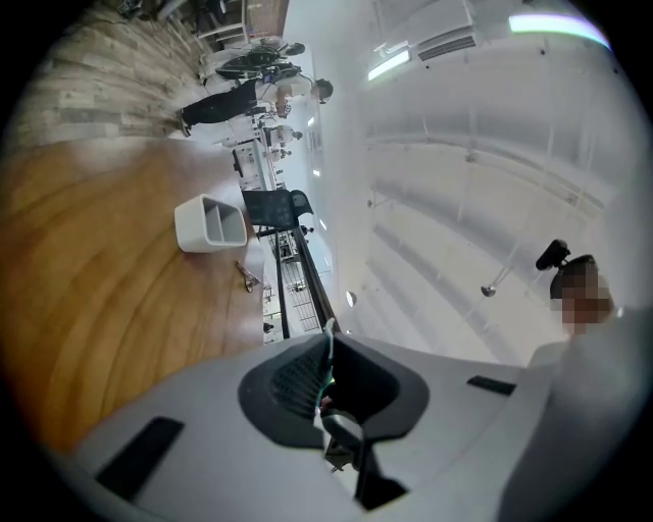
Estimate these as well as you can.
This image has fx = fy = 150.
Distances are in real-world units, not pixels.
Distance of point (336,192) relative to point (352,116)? Looks like 204.6 cm.
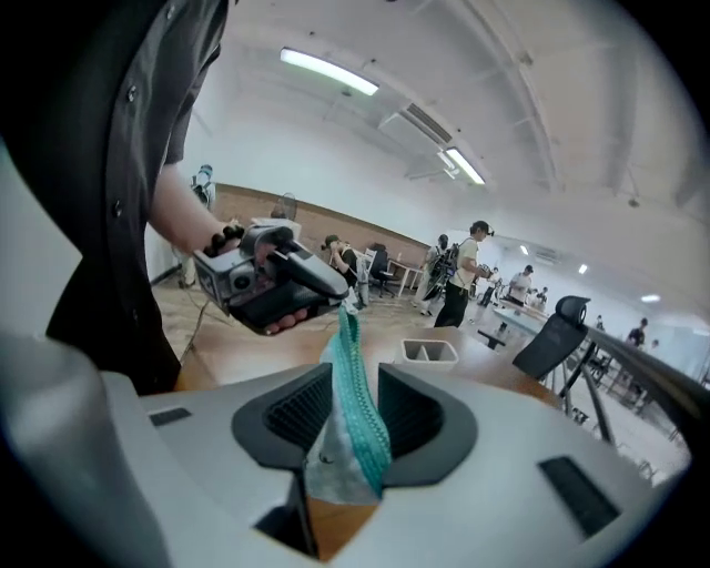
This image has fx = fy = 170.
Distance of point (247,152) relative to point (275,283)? Looks like 360.8 cm.
